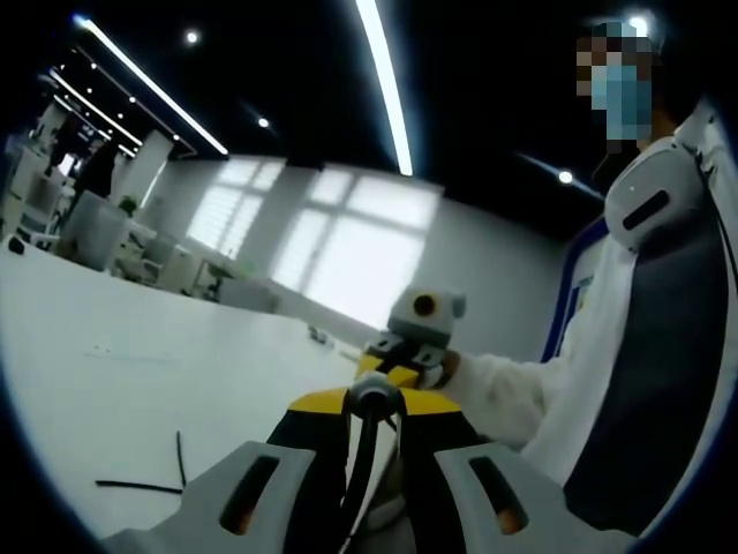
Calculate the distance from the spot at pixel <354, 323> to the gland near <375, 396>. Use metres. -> 2.38 m
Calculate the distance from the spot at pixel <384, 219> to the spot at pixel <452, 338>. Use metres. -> 1.43 m
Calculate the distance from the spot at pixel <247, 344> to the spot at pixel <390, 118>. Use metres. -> 1.86 m
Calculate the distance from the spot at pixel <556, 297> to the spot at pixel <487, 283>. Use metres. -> 0.85 m
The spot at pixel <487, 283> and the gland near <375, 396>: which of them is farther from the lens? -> the spot at pixel <487, 283>
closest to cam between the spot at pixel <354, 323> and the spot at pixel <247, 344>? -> the spot at pixel <247, 344>
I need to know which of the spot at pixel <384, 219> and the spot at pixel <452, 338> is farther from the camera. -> the spot at pixel <384, 219>
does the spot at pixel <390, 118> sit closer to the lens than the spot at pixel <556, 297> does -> yes
